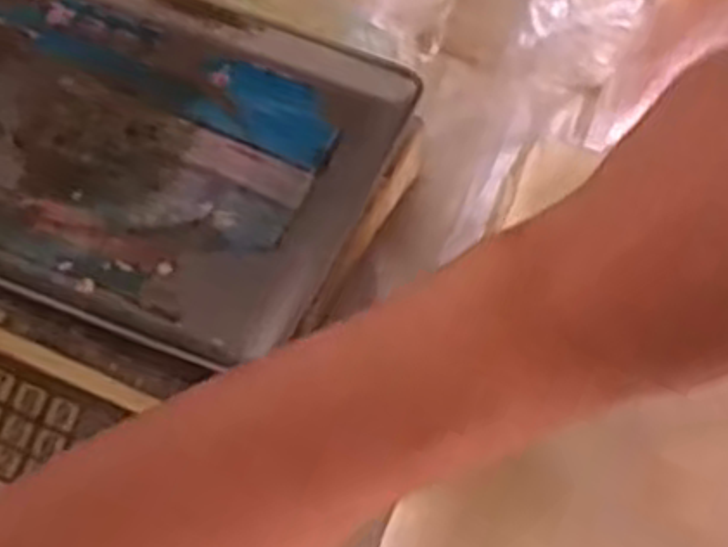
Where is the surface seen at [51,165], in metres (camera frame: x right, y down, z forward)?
(-0.162, -0.056, 0.600)

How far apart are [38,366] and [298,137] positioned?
7.23 inches

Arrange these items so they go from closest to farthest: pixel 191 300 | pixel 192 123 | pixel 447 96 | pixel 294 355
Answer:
pixel 294 355 < pixel 191 300 < pixel 192 123 < pixel 447 96

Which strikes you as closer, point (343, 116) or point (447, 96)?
point (343, 116)

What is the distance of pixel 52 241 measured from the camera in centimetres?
56.7

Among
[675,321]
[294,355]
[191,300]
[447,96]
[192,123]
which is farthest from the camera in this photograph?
[447,96]

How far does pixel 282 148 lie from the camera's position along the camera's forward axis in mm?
627

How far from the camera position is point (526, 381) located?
28.9cm

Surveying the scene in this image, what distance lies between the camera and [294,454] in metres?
0.30

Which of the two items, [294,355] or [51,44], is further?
[51,44]

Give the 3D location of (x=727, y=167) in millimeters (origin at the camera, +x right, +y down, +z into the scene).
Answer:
(80, -24, 257)

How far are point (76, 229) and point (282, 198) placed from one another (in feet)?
0.34

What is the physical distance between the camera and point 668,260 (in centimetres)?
26.6

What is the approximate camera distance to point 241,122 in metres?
0.63

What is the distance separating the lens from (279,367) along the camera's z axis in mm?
309

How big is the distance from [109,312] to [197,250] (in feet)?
0.18

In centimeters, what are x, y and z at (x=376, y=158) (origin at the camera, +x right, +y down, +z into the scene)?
(0.6, -6.1, 61.3)

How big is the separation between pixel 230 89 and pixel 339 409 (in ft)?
1.25

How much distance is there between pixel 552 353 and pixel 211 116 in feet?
1.27

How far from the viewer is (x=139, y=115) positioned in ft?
2.07

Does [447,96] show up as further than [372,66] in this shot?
Yes

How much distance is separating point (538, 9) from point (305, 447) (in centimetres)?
49.6

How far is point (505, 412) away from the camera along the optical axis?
291 mm
